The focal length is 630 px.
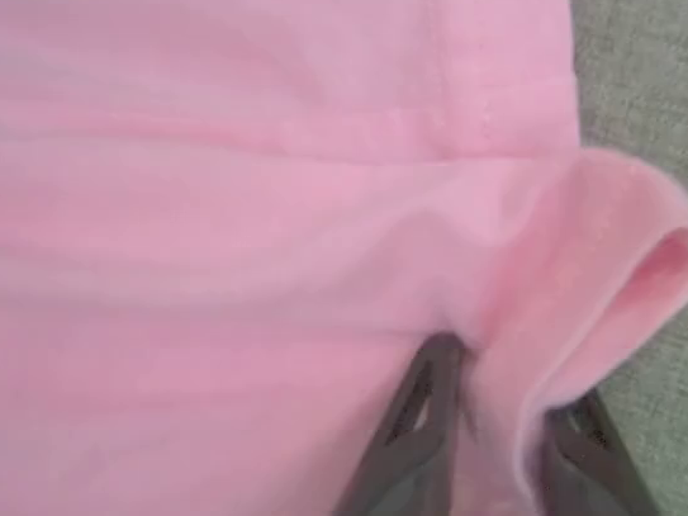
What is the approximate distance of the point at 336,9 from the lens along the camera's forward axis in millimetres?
98

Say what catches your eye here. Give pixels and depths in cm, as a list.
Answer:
- garment (81, 260): 10.6 cm

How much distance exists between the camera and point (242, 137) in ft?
0.333

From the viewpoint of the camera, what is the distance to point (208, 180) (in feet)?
0.329

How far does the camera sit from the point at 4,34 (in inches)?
4.51

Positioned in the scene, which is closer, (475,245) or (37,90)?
(475,245)

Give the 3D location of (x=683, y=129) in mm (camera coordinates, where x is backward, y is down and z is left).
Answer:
(-87, -20, -50)

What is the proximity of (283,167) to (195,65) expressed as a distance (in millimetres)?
22

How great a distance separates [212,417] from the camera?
0.335 feet

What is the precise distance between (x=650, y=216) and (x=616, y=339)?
1.8 cm

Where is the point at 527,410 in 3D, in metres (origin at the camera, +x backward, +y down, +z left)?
(-0.080, 0.020, -0.024)

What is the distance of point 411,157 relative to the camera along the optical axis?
0.308 ft

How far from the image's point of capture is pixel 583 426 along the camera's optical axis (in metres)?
0.076

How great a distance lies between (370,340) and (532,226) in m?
0.029

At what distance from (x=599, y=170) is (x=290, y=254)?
0.152 ft

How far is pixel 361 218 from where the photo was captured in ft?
0.303
